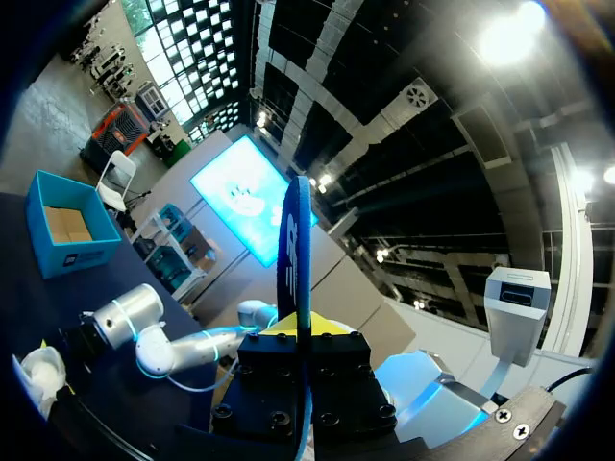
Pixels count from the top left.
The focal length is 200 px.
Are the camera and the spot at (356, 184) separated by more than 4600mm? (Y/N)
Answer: Y
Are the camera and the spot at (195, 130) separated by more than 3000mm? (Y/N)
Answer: Y
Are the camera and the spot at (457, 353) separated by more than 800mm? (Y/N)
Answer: Y
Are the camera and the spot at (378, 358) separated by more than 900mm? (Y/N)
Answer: Y
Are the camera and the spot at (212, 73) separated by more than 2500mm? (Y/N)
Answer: Y
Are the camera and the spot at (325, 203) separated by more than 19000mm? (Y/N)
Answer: N
